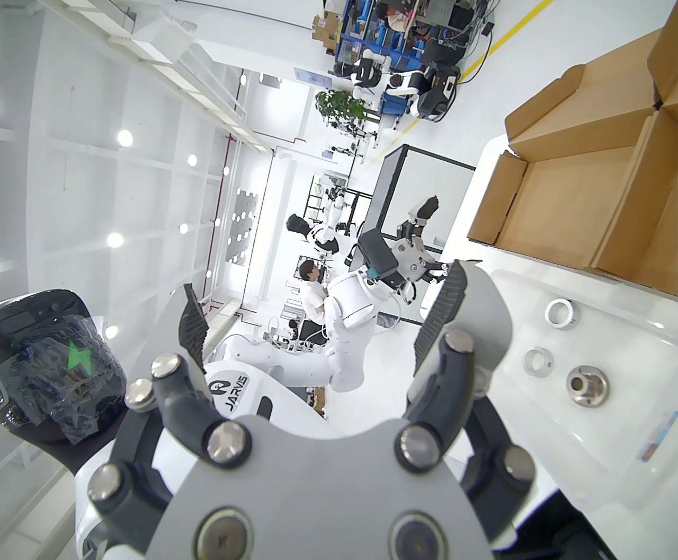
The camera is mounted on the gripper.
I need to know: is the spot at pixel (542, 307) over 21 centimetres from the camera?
Yes
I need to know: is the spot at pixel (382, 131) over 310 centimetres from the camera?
Yes
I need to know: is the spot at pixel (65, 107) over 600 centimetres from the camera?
No
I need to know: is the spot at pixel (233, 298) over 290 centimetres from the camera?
Yes
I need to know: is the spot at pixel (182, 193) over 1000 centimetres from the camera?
No
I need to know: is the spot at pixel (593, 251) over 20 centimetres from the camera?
Yes
